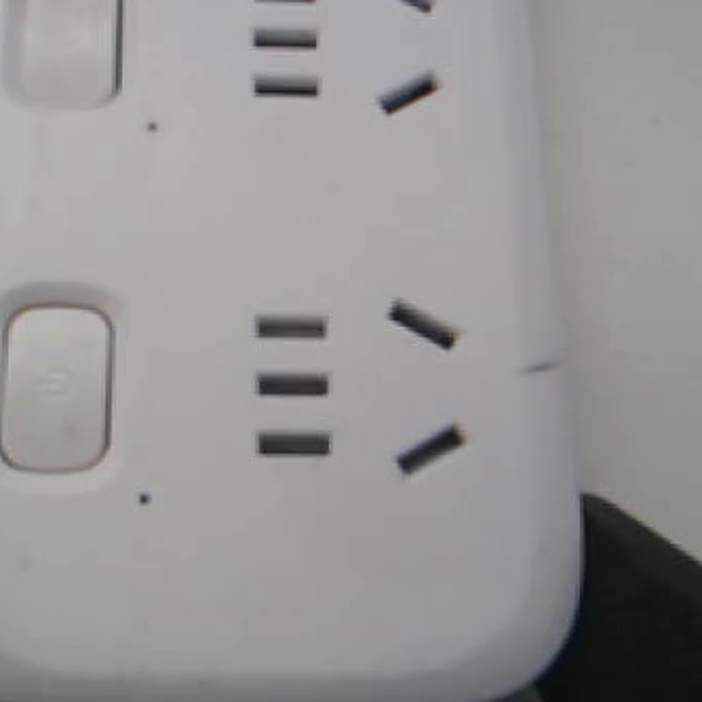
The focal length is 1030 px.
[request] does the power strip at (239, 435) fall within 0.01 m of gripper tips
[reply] nope
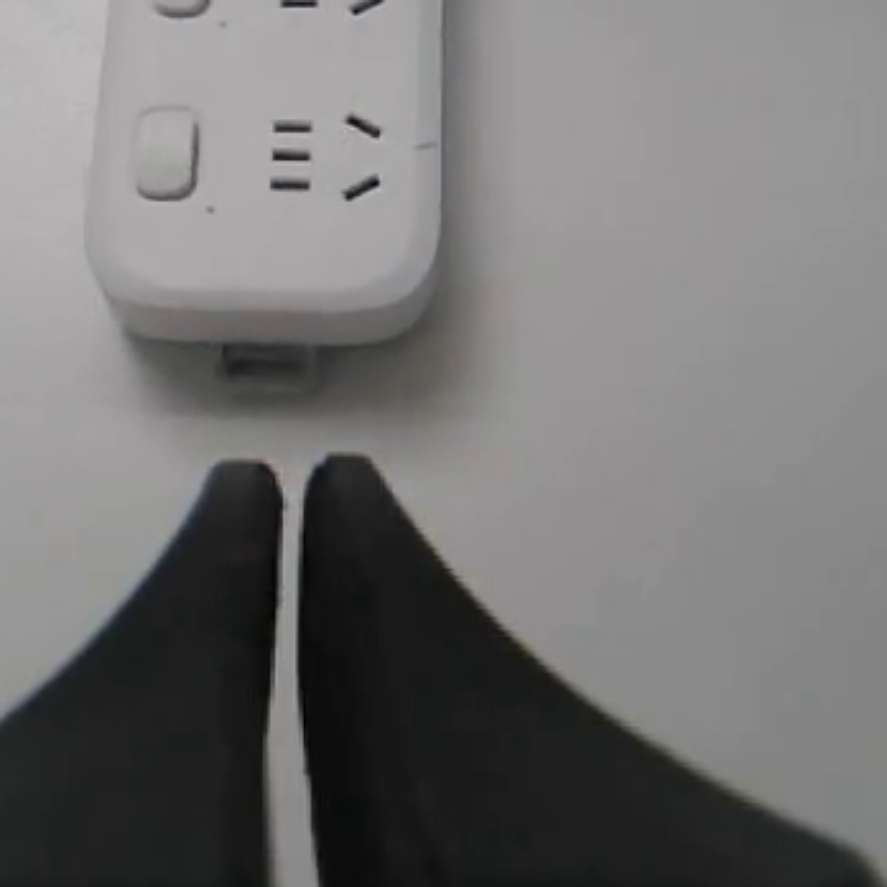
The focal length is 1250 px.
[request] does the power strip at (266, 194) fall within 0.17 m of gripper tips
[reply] yep
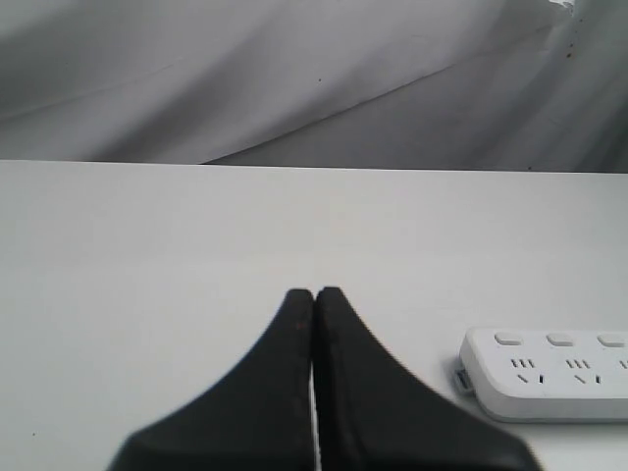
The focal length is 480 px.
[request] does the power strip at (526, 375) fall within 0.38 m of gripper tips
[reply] yep
